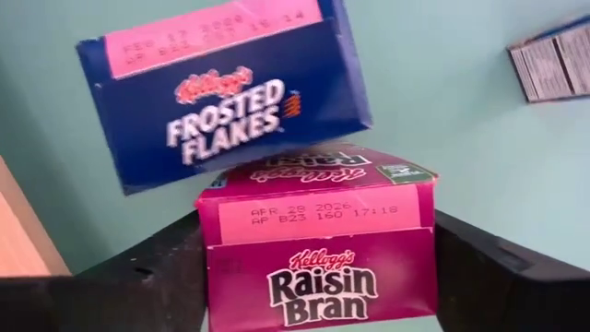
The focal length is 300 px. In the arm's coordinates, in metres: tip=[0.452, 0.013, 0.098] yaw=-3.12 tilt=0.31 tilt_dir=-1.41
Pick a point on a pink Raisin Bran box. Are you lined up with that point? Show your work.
Pink Raisin Bran box: at (322, 244)
Spot straight below the gripper: (323, 217)
Gap right in the image ≈ -0.002 m
Gap up in the image ≈ -0.001 m
Image right, in the arm's axes = (cos(yaw), sin(yaw)) = (cos(-3.12), sin(-3.12)) = (-1.000, -0.022)
Image up, in the arm's axes = (-sin(yaw), cos(yaw)) = (0.022, -1.000)
Move = gap right × image right + gap up × image up = -0.002 × (-1.000, -0.022) + (-0.001) × (0.022, -1.000) = (0.002, 0.001) m
Target = tip + move = (0.452, 0.013) + (0.002, 0.001) = (0.454, 0.014) m
Distance to move = √(0.002² + 0.001²) = 0.002 m
Lined up (within 0.02 m)? 0.002 < 0.02, so yes
